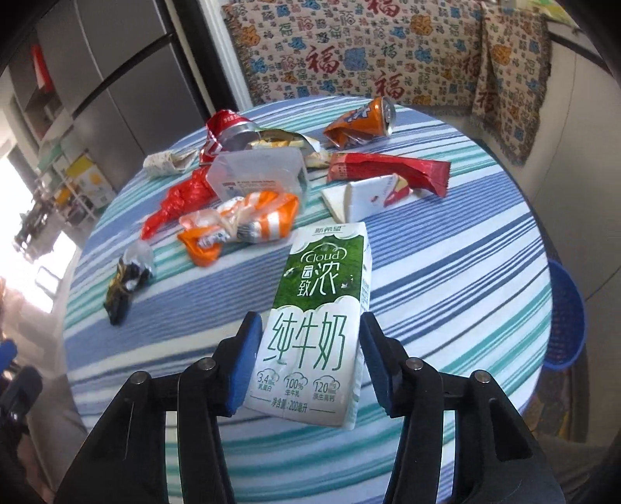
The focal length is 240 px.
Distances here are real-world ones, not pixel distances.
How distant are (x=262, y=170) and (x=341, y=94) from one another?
80.6 centimetres

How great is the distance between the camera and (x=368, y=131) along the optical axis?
242mm

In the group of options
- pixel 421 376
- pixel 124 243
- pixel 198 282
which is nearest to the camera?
pixel 421 376

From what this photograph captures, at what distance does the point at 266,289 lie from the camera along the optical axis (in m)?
0.183

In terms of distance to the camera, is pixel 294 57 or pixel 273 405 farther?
pixel 294 57

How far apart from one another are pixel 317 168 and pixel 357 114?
85 millimetres

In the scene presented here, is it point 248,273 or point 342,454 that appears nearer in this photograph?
point 342,454

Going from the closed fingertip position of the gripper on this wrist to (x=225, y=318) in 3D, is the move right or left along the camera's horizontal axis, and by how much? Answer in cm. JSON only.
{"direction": "left", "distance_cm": 6.5}

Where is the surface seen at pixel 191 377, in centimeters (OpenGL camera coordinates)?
(-4.0, -4.1, -6.7)

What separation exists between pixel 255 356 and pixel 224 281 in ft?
0.349

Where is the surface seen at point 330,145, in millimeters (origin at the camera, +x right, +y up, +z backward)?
(30, 145, -287)

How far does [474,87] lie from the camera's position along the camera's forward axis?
60.3cm

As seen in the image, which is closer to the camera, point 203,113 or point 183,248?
point 183,248

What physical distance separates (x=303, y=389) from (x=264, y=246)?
0.452ft

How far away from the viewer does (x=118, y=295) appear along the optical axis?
175 millimetres

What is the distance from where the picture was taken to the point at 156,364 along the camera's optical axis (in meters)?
0.157

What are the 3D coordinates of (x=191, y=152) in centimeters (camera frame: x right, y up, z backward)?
(-19.0, 17.0, -32.8)

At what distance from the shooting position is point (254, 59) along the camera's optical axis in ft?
2.085

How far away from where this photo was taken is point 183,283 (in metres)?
0.199

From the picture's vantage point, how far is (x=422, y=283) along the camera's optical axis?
162 mm

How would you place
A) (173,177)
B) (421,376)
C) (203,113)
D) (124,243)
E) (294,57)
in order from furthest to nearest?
(203,113) → (294,57) → (173,177) → (124,243) → (421,376)

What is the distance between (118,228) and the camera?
28.3 centimetres

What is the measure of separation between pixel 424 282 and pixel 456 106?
0.998 m

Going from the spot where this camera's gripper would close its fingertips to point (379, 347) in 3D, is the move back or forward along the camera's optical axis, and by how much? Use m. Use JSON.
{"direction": "back", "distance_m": 0.043}

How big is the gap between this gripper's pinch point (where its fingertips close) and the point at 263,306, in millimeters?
57

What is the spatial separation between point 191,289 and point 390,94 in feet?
3.099

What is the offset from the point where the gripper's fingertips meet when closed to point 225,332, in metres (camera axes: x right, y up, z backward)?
(-0.063, -0.021, -0.038)
